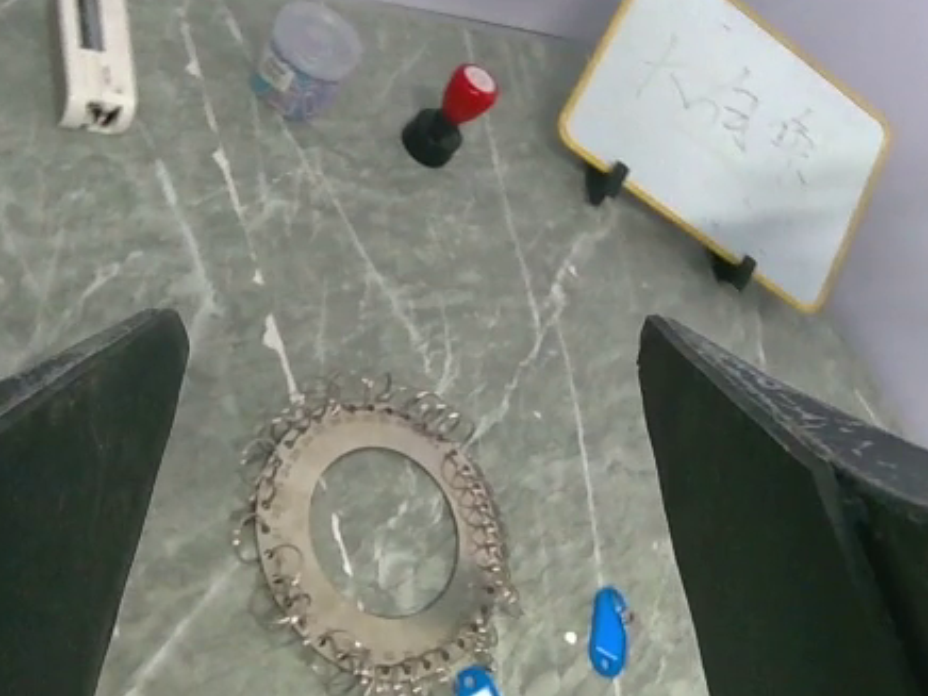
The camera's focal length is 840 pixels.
Q: Give the lateral move that would center the gripper on the white clip near <94, 79>. Measure in centimetres.
A: left by 19.3 centimetres
Q: How far must the jaws travel forward to reach the level of the small blue key near <609, 607>? Measure in centimetres.
A: 5.7 centimetres
Q: To grab the small blue key near <609, 607>, do I steer left or right?
A: right
Q: What advance is still needed to bring the fingertips level with the white clip near <94, 79>? Measure in centimetres.
A: 26.9 centimetres
